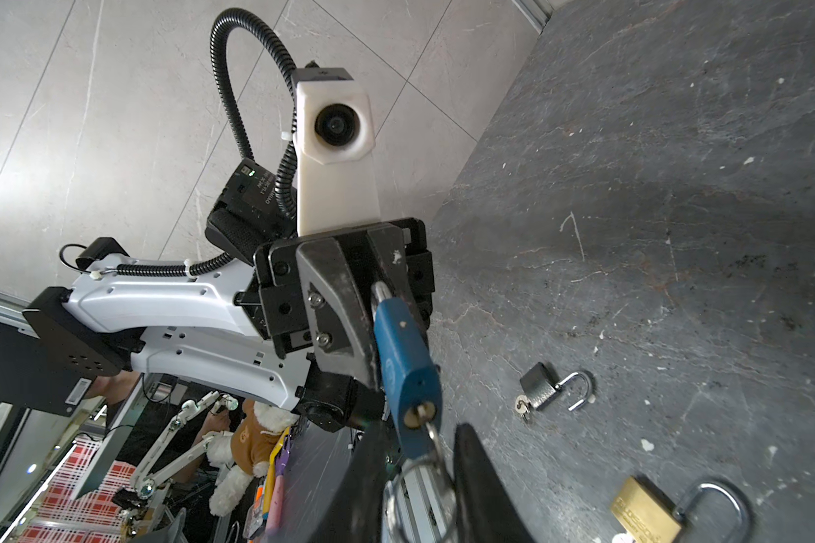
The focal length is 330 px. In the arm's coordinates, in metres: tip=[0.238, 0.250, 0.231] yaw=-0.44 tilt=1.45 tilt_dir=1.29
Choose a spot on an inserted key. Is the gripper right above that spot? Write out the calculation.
Inserted key: at (431, 430)
Where the gripper would land: (415, 437)
Error right in the picture: about 0.004 m
Error up in the picture: about 0.001 m
Picture right, in the arm's axes = (cos(yaw), sin(yaw)) = (cos(-0.44), sin(-0.44)) = (0.905, -0.426)
Picture up, in the arm's axes = (-sin(yaw), cos(yaw)) = (0.426, 0.905)
Move = error right * picture right + error up * picture up = 0.004 * (0.905, -0.426) + 0.001 * (0.426, 0.905) = (0.004, -0.001) m
Target = tip + move = (0.238, 0.250) + (0.004, -0.001) = (0.242, 0.249) m
Length of the move = sqrt(0.004^2 + (-0.001)^2) = 0.004 m
Lined up (within 0.02 m)? 0.004 < 0.02, so yes
